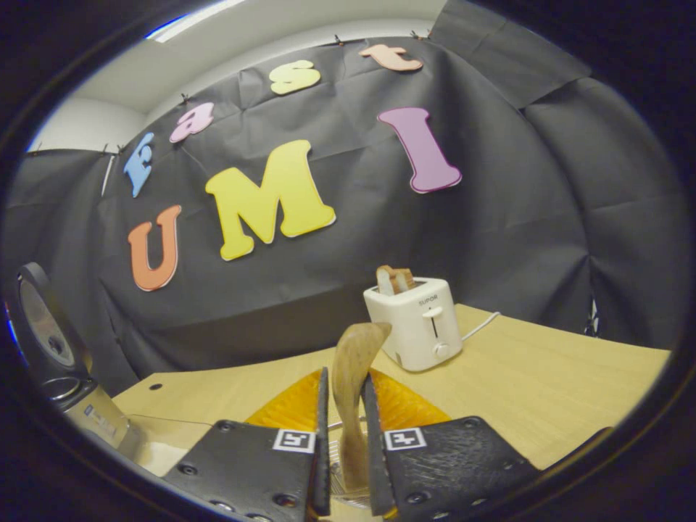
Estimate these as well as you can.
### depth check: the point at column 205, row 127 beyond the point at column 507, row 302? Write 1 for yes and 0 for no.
1

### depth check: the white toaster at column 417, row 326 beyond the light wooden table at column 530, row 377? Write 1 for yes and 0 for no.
1

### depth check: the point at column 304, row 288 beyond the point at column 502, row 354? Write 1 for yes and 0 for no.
1

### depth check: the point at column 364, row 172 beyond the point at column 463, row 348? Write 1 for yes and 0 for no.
1

